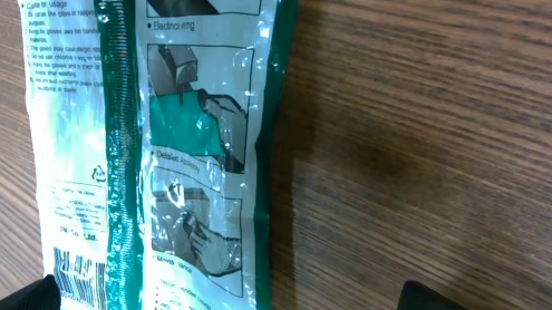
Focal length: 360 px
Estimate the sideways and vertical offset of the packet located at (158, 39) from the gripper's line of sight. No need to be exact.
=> I'd say 2 cm to the left and 6 cm up.
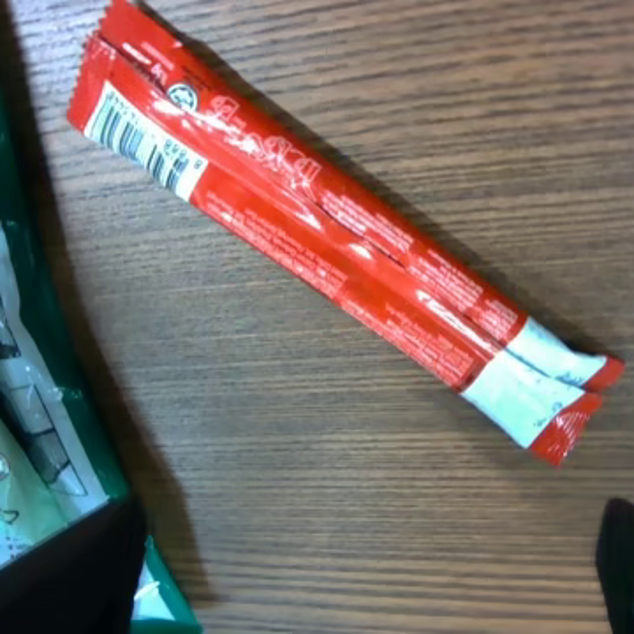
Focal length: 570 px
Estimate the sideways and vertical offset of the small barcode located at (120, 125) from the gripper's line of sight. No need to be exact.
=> I'd say 6 cm to the left and 6 cm up.
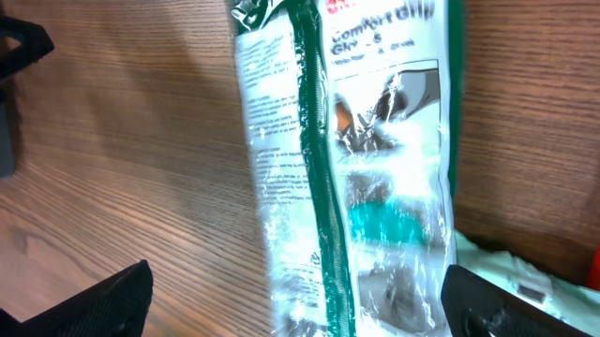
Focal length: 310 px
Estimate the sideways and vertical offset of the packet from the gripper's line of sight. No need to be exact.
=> I'd say 3 cm to the right and 5 cm up.
